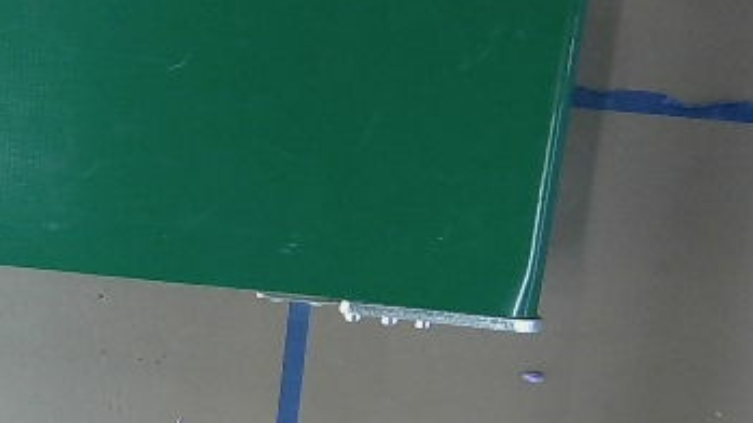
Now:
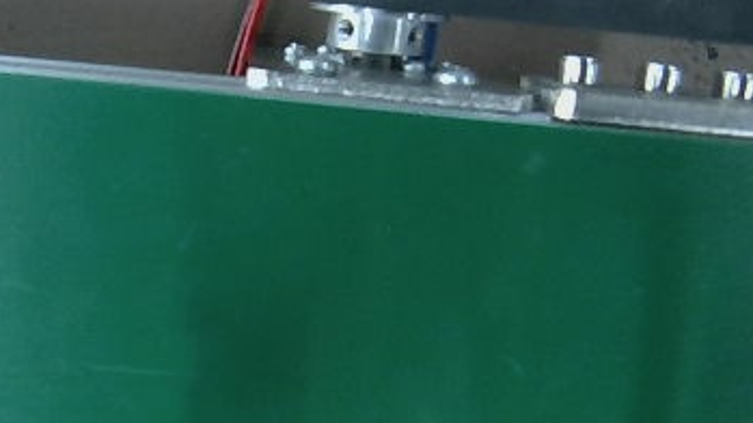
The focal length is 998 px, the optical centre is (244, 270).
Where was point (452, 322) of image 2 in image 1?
[350, 8]
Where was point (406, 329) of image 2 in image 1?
[329, 11]
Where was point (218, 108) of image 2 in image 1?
out of view
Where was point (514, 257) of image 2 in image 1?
out of view
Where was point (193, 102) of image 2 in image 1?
out of view
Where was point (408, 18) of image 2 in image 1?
out of view
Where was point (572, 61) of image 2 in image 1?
out of view
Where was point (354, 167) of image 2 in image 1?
out of view
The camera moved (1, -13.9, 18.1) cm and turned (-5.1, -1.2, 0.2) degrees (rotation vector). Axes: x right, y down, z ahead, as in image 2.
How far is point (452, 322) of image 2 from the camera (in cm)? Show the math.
In image 1: (350, 8)
Lens distortion: small
Without the rotation = (350, 8) rotated by (5.1, 1.2, -0.2) degrees = (373, -91)
Parallax in y = -91 − 322 = -413 px
Pixels from centre = -91 − 270 = -361 px
Depth = (focal length × move down − pixels from centre × move ahead) ÷ parallax = (998 × (-13.9) − (-361) × 18.1) ÷ (-413) = (-13872.2 − (-6534.1)) ÷ (-413) = -7338.1 ÷ (-413) = 17.8 cm
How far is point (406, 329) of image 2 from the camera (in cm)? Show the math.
In image 1: (329, 11)
Lens distortion: small
Without the rotation = (329, 11) rotated by (5.1, 1.2, -0.2) degrees = (352, -87)
Parallax in y = -87 − 329 = -416 px
Pixels from centre = -87 − 270 = -357 px
Depth = (focal length × move down − pixels from centre × move ahead) ÷ parallax = (998 × (-13.9) − (-357) × 18.1) ÷ (-416) = (-13872.2 − (-6461.7)) ÷ (-416) = -7410.5 ÷ (-416) = 17.8 cm
